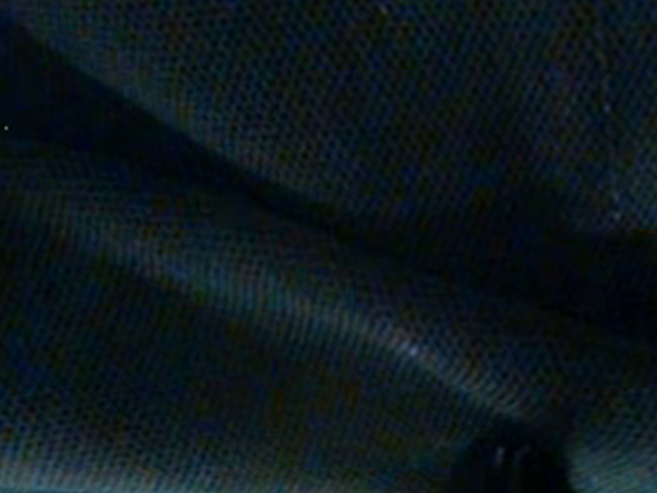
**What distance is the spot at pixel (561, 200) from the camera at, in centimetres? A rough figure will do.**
8

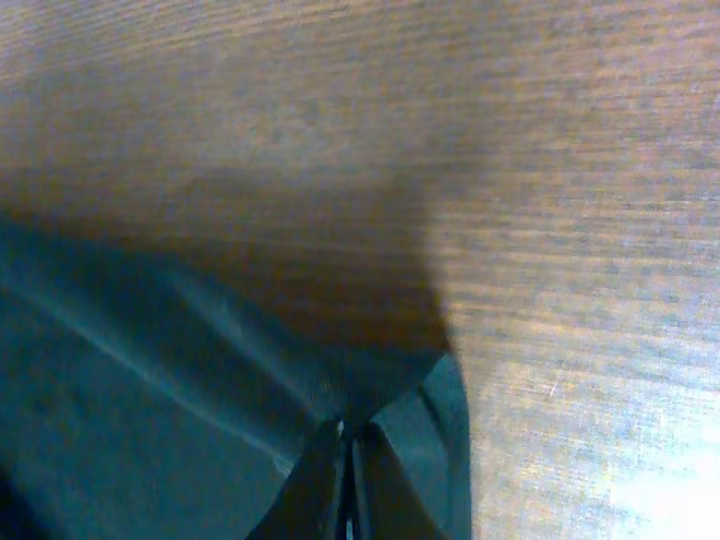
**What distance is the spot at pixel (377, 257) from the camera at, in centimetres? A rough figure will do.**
15

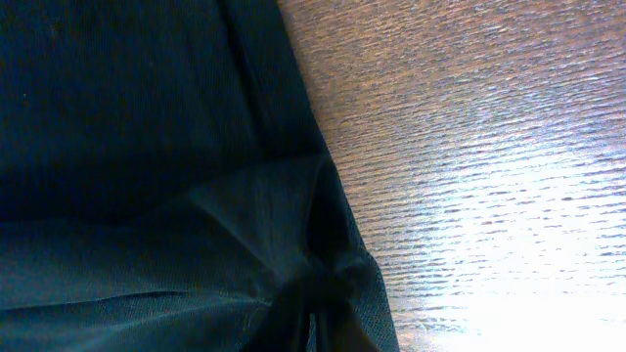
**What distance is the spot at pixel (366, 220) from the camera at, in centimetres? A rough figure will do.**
11

